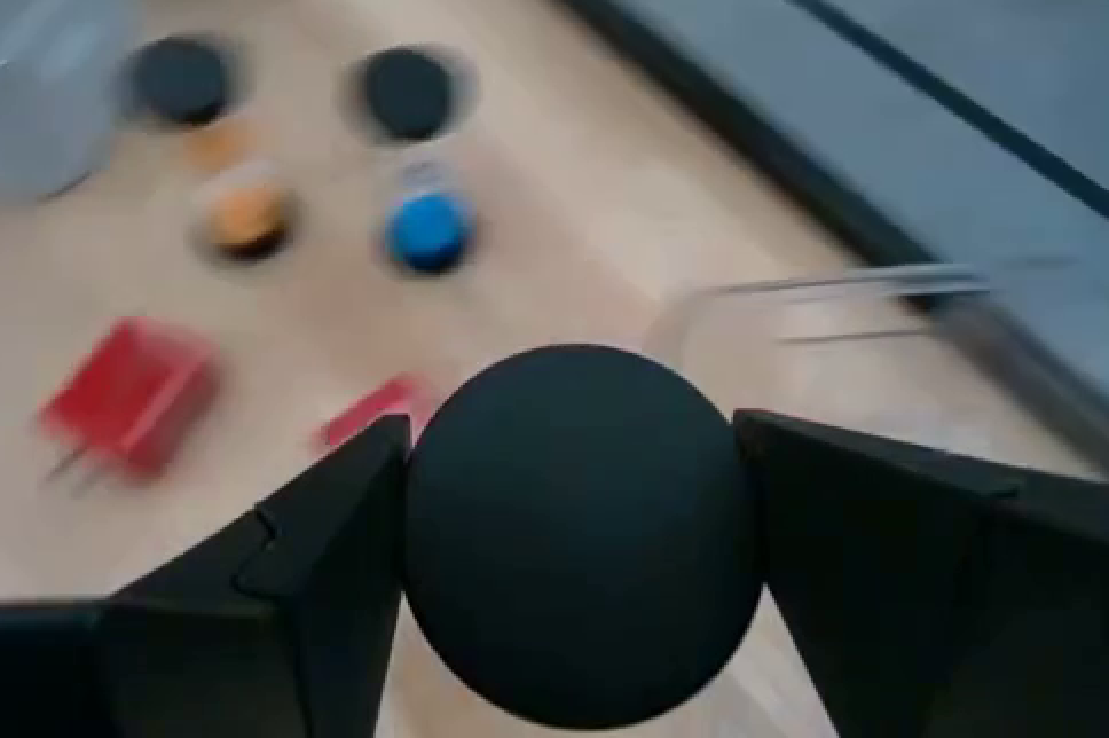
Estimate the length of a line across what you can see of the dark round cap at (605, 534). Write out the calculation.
True span: about 4.3 cm
Opposite edges: (405, 555), (753, 519)
Apparent span = sqrt((753 - 405)^2 + (555 - 519)^2) = 350 px
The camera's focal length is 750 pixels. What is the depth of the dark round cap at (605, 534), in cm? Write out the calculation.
Depth = focal length * true span / apparent span = 750 * 4.3 / 350 = 9.2 cm
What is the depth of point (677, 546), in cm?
8.9
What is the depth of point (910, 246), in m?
0.350
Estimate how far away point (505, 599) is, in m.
0.087
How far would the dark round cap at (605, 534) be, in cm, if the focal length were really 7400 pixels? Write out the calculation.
Depth = focal length * true span / apparent span = 7400 * 4.3 / 350 = 90.9 cm
